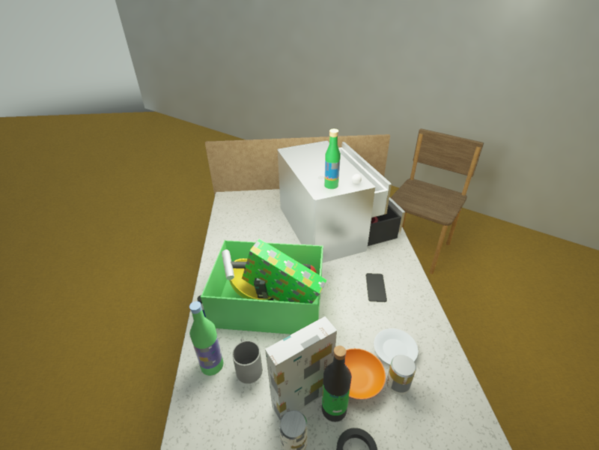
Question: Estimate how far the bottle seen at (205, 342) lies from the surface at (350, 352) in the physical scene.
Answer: ~47.2 centimetres

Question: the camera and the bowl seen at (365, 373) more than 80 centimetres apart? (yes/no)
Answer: Yes

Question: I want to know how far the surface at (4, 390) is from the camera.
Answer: ~188.1 centimetres

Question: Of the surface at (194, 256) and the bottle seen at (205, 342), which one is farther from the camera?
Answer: The surface at (194, 256)

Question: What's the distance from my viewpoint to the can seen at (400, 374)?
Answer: ~103.6 centimetres

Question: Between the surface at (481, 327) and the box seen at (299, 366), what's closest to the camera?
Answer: The box seen at (299, 366)

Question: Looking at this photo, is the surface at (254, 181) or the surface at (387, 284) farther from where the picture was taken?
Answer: The surface at (254, 181)

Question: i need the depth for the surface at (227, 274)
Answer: ~117.2 centimetres

